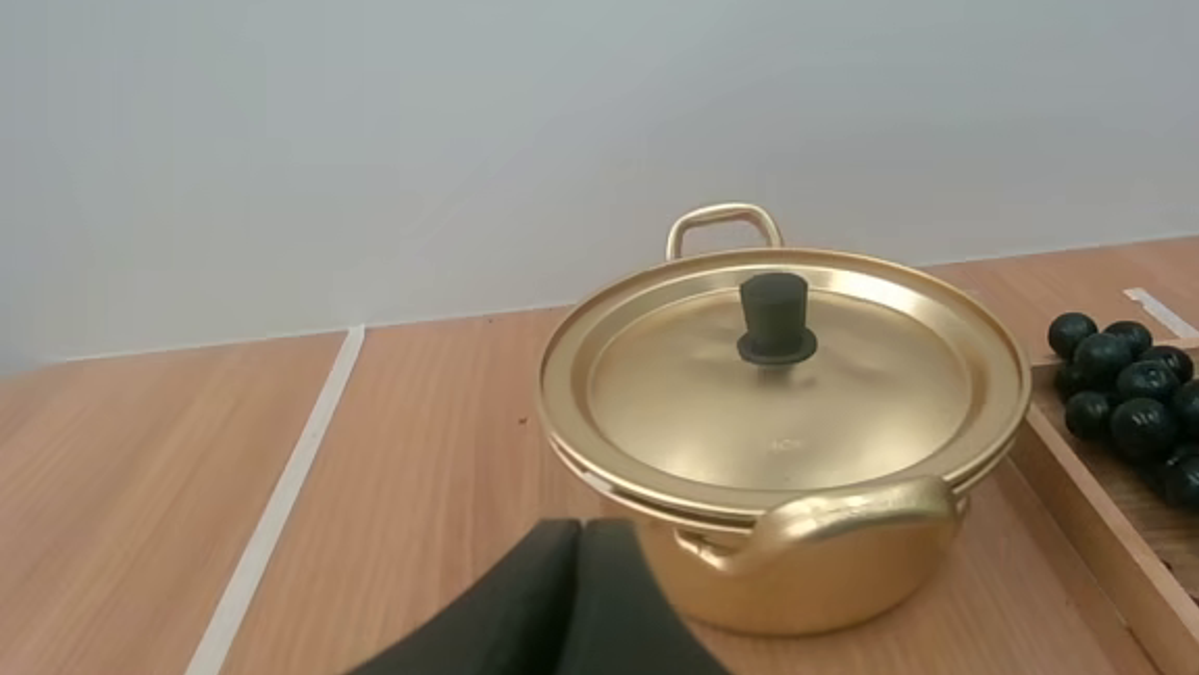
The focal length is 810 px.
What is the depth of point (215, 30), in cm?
39.3
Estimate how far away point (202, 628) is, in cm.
29.7
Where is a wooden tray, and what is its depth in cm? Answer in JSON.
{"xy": [1154, 557], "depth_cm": 26.0}
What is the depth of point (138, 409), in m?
0.43
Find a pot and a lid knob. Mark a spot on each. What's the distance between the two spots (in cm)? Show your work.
Pot: pixel (794, 413), depth ≈ 25.6 cm
Lid knob: pixel (779, 338), depth ≈ 27.5 cm
Difference across the image ≈ 2.4 cm
Depth difference = 27.5 − 25.6 = 1.9 cm
Straight-line distance = √(difference across the image² + depth difference²) = √(2.4² + 1.9²) = 3.1 cm
